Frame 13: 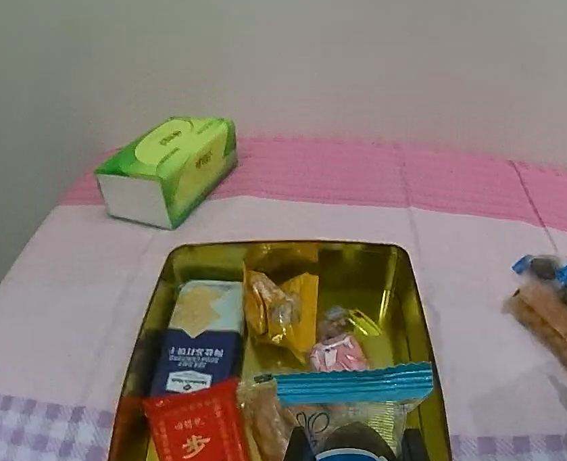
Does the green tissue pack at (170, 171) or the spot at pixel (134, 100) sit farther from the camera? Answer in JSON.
{"estimate": "spot at pixel (134, 100)"}

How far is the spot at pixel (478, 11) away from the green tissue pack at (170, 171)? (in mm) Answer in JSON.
{"estimate_mm": 378}

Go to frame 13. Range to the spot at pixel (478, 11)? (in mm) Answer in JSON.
{"estimate_mm": 403}

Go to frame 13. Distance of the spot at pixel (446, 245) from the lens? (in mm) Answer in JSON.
{"estimate_mm": 366}

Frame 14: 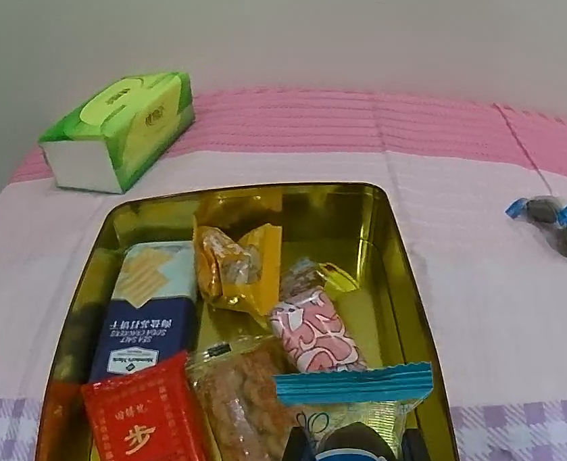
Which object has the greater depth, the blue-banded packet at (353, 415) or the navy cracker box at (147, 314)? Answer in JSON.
{"estimate": "navy cracker box"}

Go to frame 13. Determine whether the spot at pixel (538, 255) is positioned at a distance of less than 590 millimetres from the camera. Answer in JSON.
{"estimate": true}

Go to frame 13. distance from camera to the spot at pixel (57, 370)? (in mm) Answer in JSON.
{"estimate_mm": 278}

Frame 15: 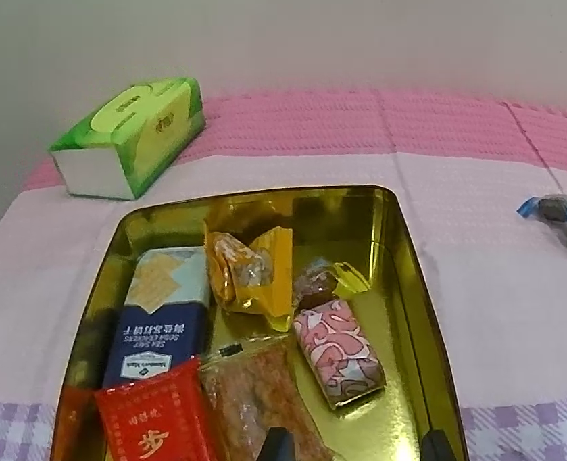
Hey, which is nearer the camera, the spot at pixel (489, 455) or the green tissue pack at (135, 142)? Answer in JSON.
{"estimate": "spot at pixel (489, 455)"}

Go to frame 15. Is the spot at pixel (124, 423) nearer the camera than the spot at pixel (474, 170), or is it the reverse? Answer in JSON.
{"estimate": "spot at pixel (124, 423)"}

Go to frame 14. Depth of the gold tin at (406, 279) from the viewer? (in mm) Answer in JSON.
{"estimate_mm": 199}

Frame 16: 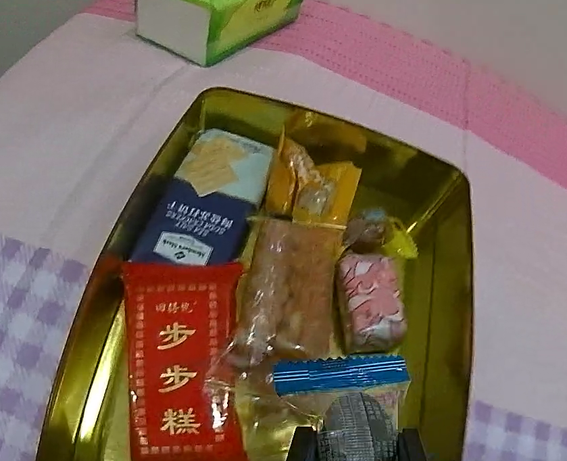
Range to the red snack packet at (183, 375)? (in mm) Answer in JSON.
{"estimate_mm": 177}

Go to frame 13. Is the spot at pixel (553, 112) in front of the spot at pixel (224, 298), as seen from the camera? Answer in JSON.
{"estimate": false}

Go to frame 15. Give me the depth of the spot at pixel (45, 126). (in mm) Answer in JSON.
{"estimate_mm": 521}

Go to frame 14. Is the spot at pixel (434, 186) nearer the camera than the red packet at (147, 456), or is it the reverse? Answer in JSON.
{"estimate": "red packet at (147, 456)"}

